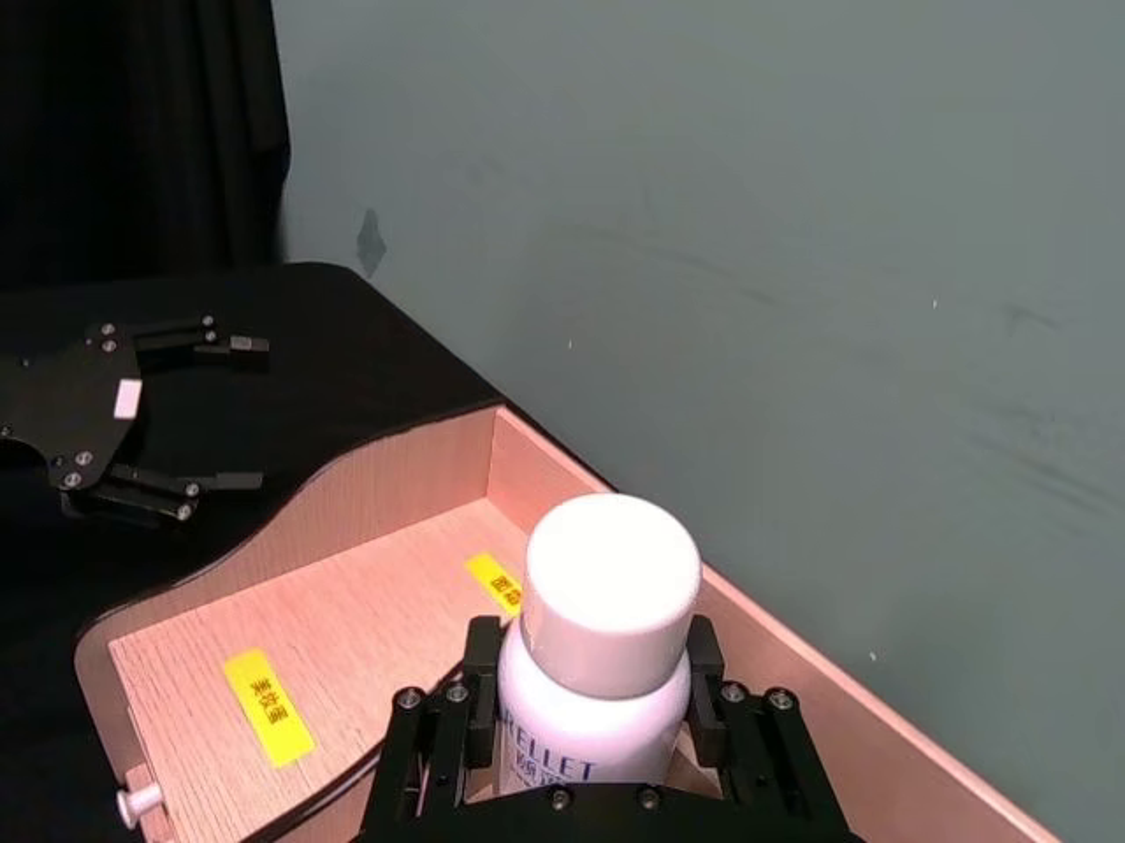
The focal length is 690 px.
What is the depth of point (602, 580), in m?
0.131
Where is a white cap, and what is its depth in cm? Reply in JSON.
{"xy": [610, 587], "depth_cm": 12.9}
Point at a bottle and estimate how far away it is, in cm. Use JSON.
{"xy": [595, 671], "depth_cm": 12.8}
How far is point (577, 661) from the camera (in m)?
0.128
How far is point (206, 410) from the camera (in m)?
0.533
